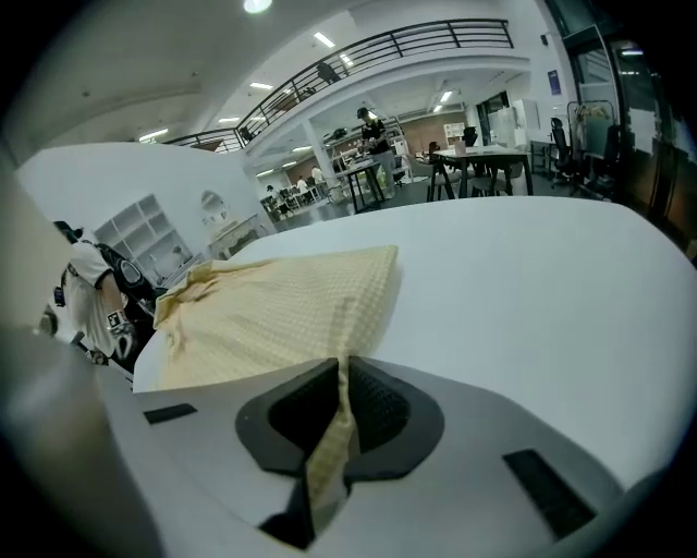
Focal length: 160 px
Tell me the distance between the spot at pixel (232, 208) and the pale yellow pants at (273, 317). In centimetres, please.
361.4

If I'm looking through this camera, how far away is the pale yellow pants at (273, 317)? In centimetres, please.
16.9

Which is nearest the camera out of the spot at pixel (463, 155) and the spot at pixel (402, 230)?
spot at pixel (402, 230)

Compared to the spot at pixel (451, 269), how much farther from the lens is the spot at pixel (426, 240)? In centimetres, please.
5.7

